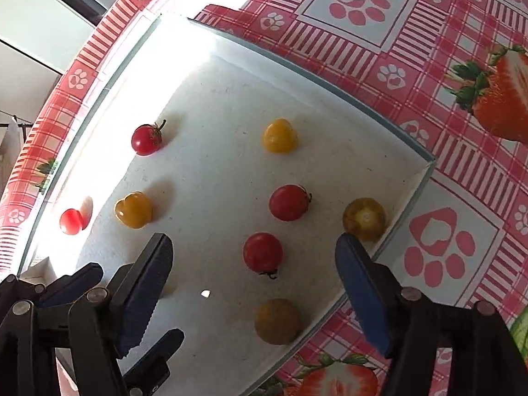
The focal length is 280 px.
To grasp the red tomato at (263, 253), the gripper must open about 2.3 centimetres.
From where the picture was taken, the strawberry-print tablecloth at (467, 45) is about 14.2 centimetres away.
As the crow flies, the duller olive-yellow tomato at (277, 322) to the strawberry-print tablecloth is 21.4 centimetres.
